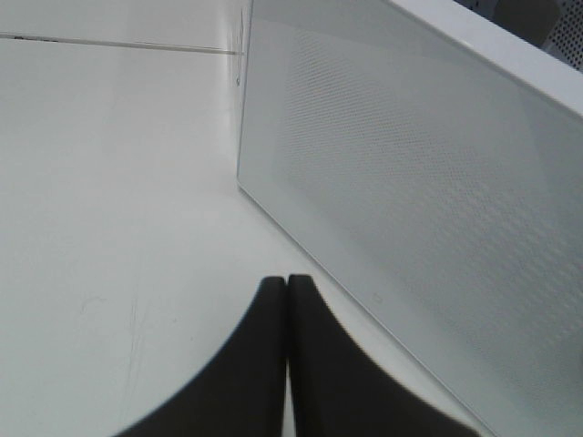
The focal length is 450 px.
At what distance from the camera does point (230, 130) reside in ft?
1.652

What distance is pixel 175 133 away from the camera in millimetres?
489

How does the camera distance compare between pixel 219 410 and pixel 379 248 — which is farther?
pixel 379 248

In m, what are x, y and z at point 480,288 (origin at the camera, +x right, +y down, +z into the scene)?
(0.113, 0.053, 0.267)

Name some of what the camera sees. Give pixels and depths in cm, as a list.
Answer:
- microwave door (410, 201): 27.7 cm

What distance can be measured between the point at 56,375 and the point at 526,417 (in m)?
0.319

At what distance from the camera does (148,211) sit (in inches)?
16.58

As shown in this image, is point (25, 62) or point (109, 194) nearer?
point (109, 194)

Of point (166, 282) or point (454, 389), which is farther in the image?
point (166, 282)

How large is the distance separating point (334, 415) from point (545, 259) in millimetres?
204

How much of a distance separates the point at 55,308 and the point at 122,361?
0.234 ft

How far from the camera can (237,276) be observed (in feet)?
1.281

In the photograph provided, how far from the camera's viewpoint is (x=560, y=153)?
0.645ft

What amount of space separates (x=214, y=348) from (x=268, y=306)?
27.2 centimetres

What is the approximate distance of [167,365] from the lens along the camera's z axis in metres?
0.336

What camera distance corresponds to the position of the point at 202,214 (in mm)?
427

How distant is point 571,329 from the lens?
23.3cm

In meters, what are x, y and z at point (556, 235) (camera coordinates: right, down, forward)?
(0.127, 0.017, 0.216)
